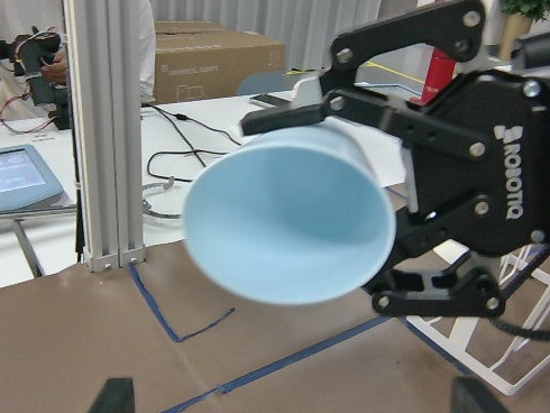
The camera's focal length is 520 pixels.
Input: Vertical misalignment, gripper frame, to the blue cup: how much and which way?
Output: Up: 4.1 cm.
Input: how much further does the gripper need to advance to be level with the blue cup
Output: About 7.9 cm.
